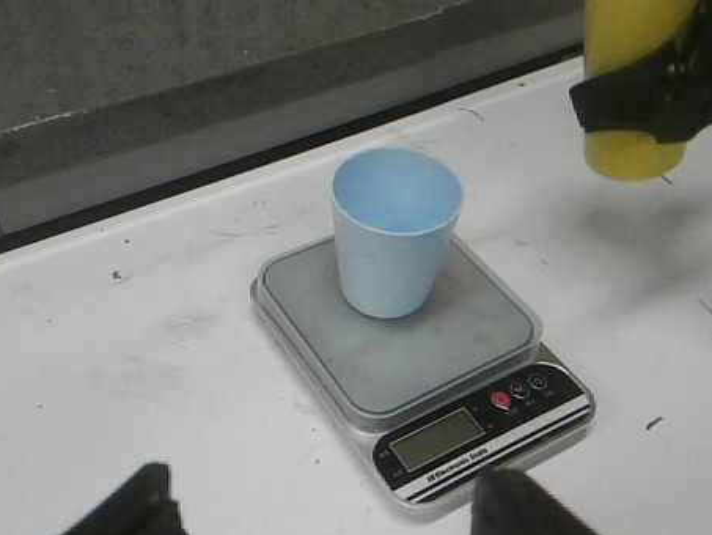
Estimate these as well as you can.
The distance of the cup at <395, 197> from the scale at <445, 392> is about five inches.
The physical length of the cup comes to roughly four inches.
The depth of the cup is eighteen inches.
